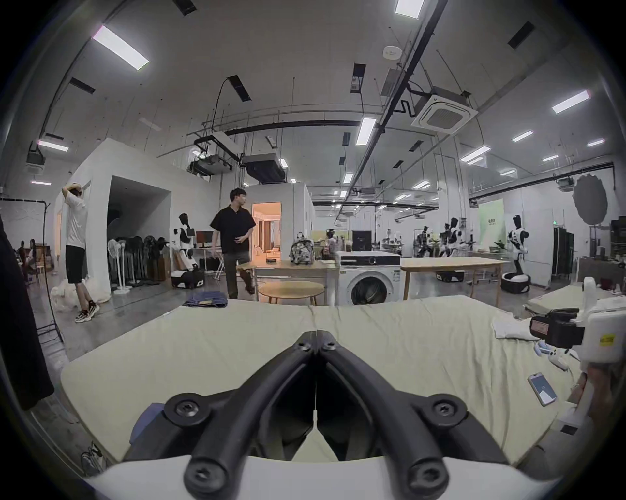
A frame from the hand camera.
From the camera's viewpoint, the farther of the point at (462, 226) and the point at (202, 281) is the point at (462, 226).
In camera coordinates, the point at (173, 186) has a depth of three hundred ninety-nine centimetres.
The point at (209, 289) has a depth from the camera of three hundred forty-two centimetres.
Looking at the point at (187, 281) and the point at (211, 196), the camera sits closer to the point at (187, 281).
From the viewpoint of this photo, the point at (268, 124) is three hundred seventy-one centimetres away.
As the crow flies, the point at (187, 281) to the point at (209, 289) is forty-nine centimetres.
